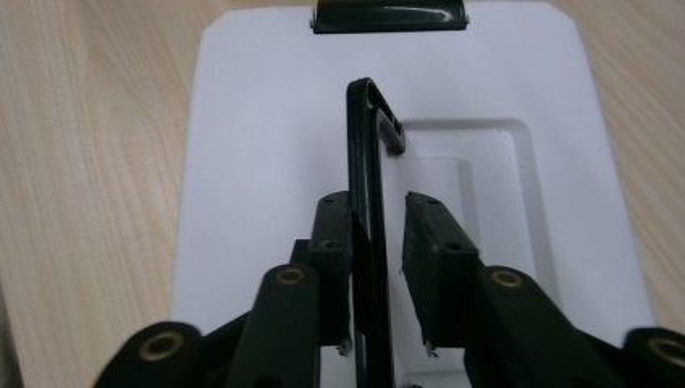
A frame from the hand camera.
Question: For this image, determine the depth of the surface at (556, 154). Answer in cm.
Answer: 14.0

Question: Depth estimate for the surface at (319, 275), please. Answer in cm.
Answer: 7.2

Question: Determine the distance from the surface at (409, 60) to the surface at (556, 154). Answer in cm.
Answer: 7.1

Question: Could you estimate how far the surface at (162, 306) is from the camera, in cm?
Answer: 15.3

Question: Please report the distance between the lens and the surface at (587, 21). Answer in cm.
Answer: 19.1

